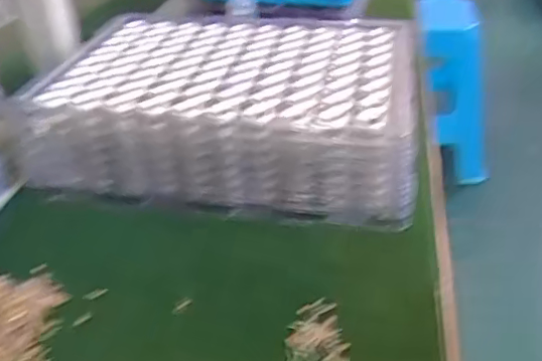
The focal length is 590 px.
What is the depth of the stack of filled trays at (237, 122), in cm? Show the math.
Opposite edges: (4, 111), (416, 132)
Real span ≈ 42.1 cm
Span in pixels = √((416 - 4)² + (132 - 111)²) = 413 px
Depth = focal length · real span / span in pixels = 590 · 42.1 / 413 = 60.1 cm
